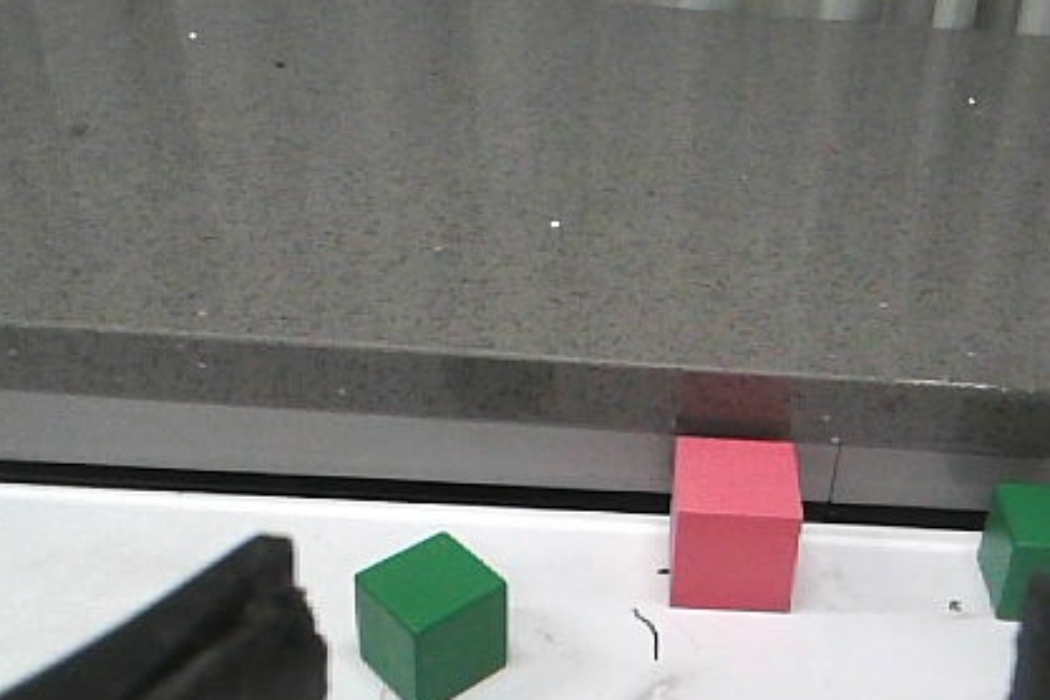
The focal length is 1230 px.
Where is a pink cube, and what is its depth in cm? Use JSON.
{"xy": [736, 489], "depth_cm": 58.7}
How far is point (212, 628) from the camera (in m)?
0.096
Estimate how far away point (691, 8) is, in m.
1.150
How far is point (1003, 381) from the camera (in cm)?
62.1
